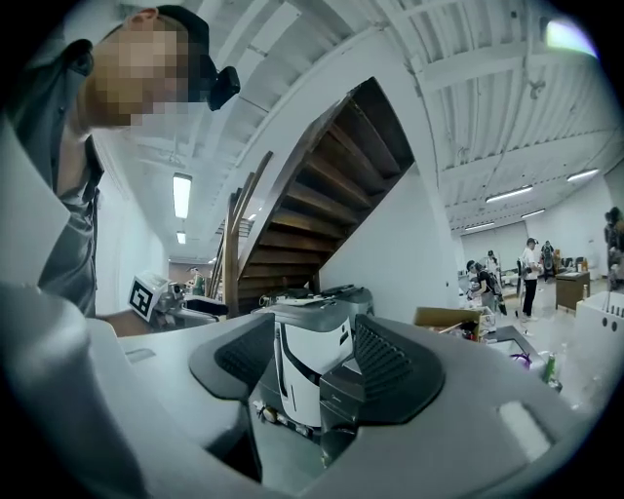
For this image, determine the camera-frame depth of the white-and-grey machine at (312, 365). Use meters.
Roughly 0.714 m.
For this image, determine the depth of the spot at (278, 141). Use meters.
Roughly 1.033 m.
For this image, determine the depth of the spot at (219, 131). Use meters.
Roughly 0.805 m.
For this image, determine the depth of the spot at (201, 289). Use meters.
Roughly 3.549 m.
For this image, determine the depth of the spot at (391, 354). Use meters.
Roughly 0.070 m.
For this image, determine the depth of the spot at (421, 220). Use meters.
Roughly 1.424 m.
